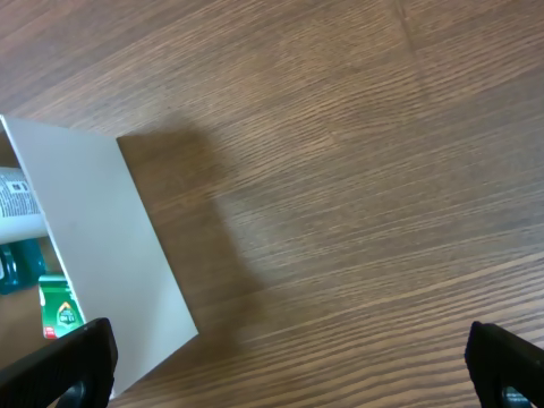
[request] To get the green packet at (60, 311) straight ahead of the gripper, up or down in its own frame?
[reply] down
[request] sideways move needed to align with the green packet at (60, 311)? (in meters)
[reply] 0.201 to the left
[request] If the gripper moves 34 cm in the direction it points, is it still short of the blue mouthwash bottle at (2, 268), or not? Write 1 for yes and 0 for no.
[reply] 0
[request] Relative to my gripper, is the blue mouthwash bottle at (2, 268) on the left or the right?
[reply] left
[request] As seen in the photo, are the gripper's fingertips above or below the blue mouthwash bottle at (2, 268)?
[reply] below
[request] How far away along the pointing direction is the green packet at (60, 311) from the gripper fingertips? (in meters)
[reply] 0.166
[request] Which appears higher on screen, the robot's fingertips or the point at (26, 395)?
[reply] the robot's fingertips
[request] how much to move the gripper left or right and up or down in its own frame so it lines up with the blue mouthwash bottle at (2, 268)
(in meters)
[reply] 0.245 to the left; 0.102 down
